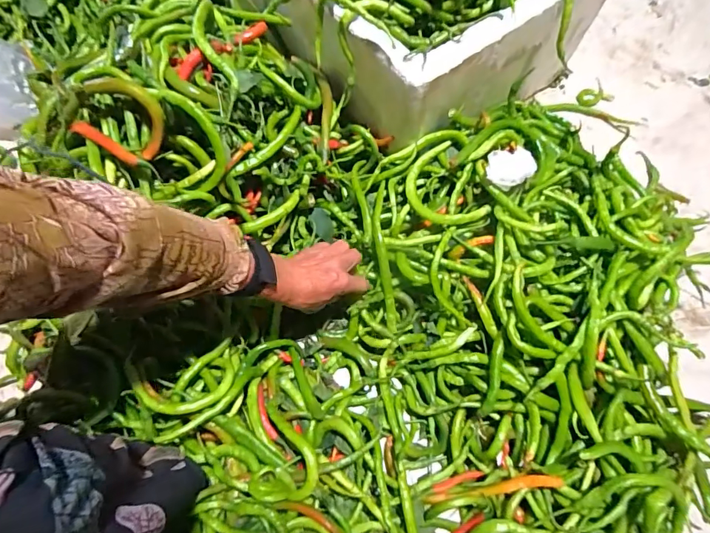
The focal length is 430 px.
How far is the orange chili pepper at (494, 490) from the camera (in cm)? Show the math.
Edge pixels: (426, 496), (562, 480)
True size ≈ 16.8 cm
Size in the image = sqrt((562 - 426)^2 + (496 - 480)^2) = 137 px
Depth = focal length * true size / size in the image = 430 * 16.8 / 137 = 52.7 cm
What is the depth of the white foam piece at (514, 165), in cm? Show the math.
Edge pixels: (485, 168), (537, 168)
True size ≈ 6.9 cm
Size in the image = 537 - 485 = 52 px
Depth = focal length * true size / size in the image = 430 * 6.9 / 52 = 57.1 cm
